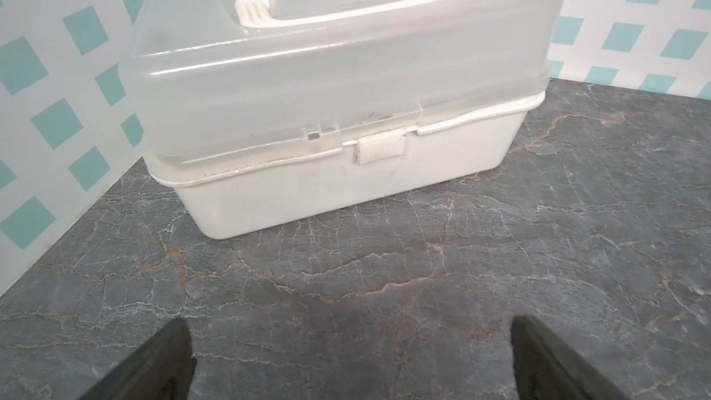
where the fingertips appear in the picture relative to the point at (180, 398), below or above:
above
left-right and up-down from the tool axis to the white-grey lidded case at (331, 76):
left by 0.8 cm, up by 4.6 cm
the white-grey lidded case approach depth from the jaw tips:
10.7 cm
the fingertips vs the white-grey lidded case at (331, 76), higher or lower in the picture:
lower
